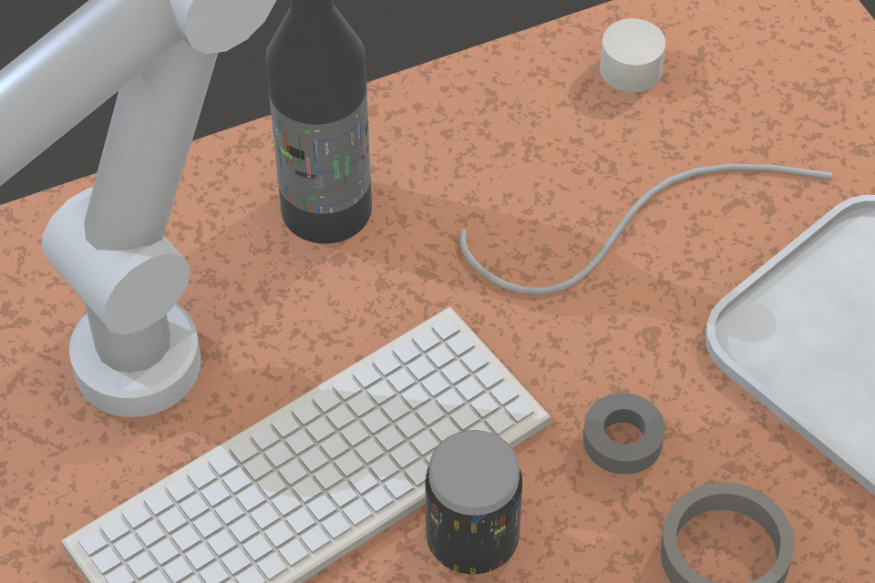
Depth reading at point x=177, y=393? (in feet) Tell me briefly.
5.3 feet or so.

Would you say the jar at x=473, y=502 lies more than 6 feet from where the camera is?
nope

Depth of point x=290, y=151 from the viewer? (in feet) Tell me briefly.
Close to 5.4 feet.

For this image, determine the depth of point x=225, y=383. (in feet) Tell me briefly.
That's 5.4 feet.

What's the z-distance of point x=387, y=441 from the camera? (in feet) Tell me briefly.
5.2 feet.

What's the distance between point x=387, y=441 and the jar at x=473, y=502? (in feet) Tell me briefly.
It's about 0.5 feet.

